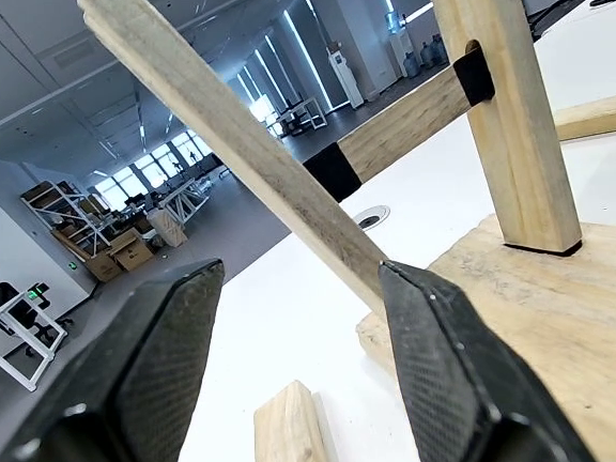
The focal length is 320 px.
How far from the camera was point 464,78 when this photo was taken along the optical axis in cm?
16.0

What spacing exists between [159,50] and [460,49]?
0.14m

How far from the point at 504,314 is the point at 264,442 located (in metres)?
0.15

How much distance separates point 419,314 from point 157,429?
0.188 ft

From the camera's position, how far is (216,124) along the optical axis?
12.7 centimetres

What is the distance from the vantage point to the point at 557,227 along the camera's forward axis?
6.74 inches

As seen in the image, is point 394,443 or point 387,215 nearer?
point 394,443

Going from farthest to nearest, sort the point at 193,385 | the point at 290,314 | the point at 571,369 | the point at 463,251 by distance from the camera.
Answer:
the point at 290,314 > the point at 463,251 > the point at 571,369 > the point at 193,385

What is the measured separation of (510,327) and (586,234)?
0.08 metres

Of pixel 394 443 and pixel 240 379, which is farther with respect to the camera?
pixel 240 379

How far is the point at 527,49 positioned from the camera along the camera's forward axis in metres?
0.15

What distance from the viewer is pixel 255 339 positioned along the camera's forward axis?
31.7 cm

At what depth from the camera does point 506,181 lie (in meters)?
0.18

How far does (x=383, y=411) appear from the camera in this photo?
182mm

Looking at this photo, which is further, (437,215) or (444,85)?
(437,215)

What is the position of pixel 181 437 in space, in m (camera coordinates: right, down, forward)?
(-0.028, 0.045, 0.068)

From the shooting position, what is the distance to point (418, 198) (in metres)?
0.39

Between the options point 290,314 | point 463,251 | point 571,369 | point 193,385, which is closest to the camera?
point 193,385

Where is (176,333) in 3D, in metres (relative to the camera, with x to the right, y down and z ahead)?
(-0.028, 0.022, 0.068)

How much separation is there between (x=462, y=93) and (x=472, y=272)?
10.5 centimetres

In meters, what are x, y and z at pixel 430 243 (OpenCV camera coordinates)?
(0.113, 0.012, 0.298)

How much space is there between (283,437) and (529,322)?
141mm

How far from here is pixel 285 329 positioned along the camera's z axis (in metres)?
0.30
